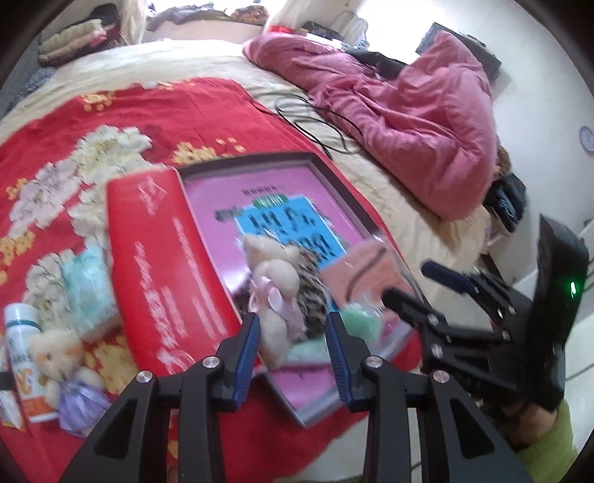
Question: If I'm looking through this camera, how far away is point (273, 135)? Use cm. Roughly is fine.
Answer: 39

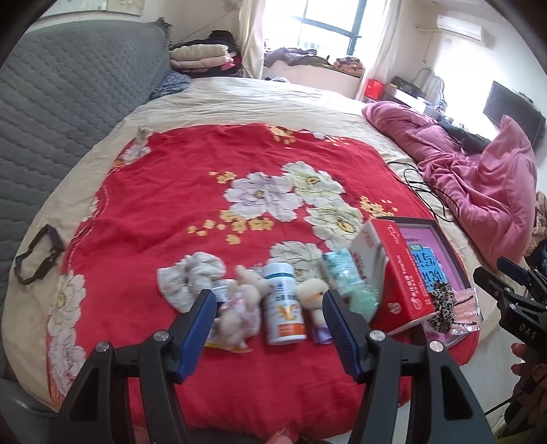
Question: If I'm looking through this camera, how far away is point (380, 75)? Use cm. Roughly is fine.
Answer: 230

